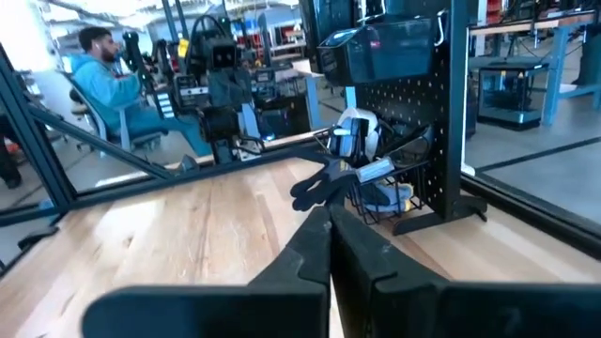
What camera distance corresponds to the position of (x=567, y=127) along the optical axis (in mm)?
2622

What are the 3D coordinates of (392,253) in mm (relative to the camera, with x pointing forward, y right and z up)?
(68, 21, -19)

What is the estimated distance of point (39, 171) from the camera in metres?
0.633

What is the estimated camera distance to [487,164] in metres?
2.248

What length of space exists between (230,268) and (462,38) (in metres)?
0.381

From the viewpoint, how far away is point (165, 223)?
542 millimetres

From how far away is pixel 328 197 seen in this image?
1.354 feet

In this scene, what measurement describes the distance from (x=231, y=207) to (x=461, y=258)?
37.5 cm

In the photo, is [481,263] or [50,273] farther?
[50,273]

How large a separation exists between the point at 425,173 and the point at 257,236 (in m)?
0.256

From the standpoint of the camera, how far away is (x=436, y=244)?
14.61 inches

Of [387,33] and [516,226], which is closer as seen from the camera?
[387,33]

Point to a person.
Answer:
[106,80]

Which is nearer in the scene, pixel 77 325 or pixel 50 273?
pixel 77 325

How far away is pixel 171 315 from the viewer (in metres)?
0.035

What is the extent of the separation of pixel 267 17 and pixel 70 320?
12.213 feet

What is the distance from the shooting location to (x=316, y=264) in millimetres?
64

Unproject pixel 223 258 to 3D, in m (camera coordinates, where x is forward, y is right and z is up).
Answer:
(0.420, -0.105, -0.125)
